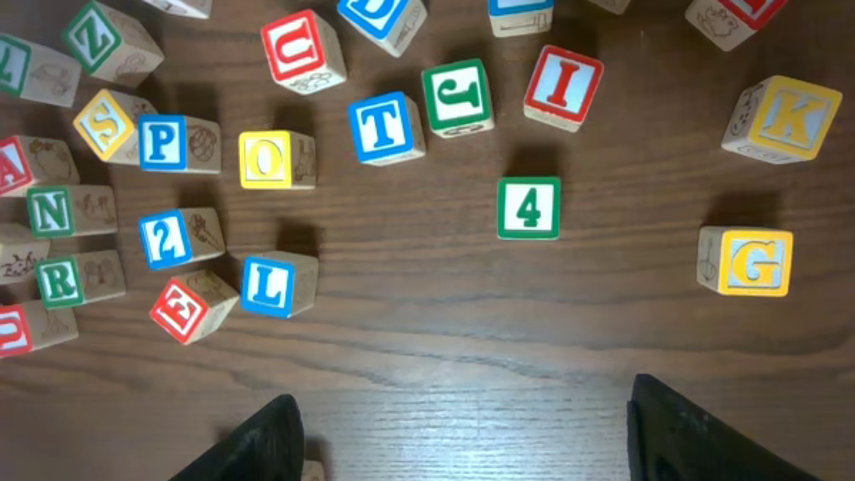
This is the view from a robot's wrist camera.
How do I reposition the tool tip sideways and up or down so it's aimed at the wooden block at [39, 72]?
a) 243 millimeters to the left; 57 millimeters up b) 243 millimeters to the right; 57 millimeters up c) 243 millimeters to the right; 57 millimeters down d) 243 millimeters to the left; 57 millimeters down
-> a
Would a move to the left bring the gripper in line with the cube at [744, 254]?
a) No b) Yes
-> a
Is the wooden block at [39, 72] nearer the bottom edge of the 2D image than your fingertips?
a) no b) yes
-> a
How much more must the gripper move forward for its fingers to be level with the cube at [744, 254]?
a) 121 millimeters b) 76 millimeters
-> a
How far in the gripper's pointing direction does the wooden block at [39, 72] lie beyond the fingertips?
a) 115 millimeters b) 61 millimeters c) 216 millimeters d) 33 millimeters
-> c
